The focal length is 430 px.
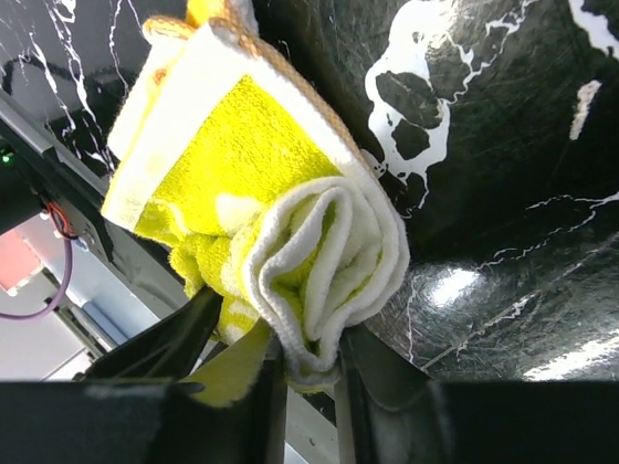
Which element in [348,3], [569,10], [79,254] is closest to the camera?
[569,10]

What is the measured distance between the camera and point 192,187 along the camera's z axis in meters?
0.16

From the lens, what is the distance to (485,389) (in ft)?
0.11

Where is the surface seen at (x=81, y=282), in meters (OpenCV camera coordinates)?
(-0.334, 0.074, 0.631)

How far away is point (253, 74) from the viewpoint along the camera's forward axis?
11.1 centimetres

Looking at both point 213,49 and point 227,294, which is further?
point 227,294

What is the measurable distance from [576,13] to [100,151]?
25.2 cm

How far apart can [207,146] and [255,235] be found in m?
0.04

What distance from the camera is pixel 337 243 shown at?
116mm

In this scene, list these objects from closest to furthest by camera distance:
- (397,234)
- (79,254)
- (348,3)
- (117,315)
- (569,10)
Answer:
(569,10) → (348,3) → (397,234) → (79,254) → (117,315)

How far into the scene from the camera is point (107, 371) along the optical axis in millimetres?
181

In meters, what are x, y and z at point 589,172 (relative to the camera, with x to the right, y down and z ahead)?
(0.054, -0.011, 0.082)

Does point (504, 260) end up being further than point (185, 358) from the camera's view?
No

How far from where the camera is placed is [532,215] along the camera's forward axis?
3.76 inches

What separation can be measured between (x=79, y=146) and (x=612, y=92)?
0.935 ft

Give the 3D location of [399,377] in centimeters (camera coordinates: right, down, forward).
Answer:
(1.6, 2.7, 7.8)

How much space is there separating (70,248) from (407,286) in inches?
16.85

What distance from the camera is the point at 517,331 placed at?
11.9 cm

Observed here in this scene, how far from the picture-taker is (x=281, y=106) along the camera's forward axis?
0.11 meters

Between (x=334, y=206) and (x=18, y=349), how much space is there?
7.599ft

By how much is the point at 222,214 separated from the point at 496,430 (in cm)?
13.5

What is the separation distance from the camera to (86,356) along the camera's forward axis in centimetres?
212.4

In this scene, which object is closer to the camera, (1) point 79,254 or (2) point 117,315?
(1) point 79,254
